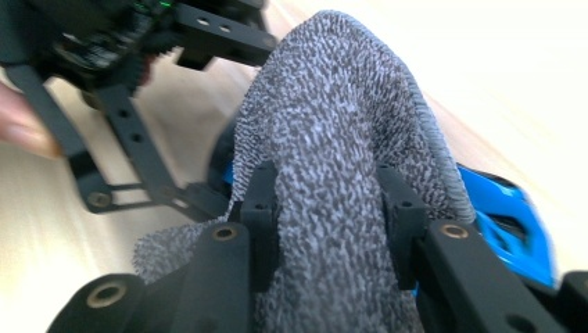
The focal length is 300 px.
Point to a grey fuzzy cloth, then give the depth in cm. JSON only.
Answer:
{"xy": [340, 125], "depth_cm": 8.1}

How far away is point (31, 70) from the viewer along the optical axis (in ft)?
0.317

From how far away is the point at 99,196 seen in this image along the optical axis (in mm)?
106

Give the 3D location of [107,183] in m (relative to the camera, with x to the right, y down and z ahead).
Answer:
(-0.065, 0.006, 0.106)

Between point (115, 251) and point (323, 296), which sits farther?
point (115, 251)

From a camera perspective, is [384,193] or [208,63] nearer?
[384,193]

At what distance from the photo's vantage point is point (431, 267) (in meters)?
0.063

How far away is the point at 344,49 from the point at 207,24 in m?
0.070

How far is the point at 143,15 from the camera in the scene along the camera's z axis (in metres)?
0.115

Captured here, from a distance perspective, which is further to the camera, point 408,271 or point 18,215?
point 18,215

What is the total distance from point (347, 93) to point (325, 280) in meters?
0.051

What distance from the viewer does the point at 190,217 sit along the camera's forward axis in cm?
12.8

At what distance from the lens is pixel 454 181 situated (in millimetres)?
94

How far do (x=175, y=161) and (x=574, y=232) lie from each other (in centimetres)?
20.6

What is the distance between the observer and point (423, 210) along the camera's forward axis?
72 mm

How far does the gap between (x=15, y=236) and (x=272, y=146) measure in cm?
17.3

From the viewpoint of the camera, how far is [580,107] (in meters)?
0.165

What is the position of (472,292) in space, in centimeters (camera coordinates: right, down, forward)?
(3.0, 2.1, 5.1)
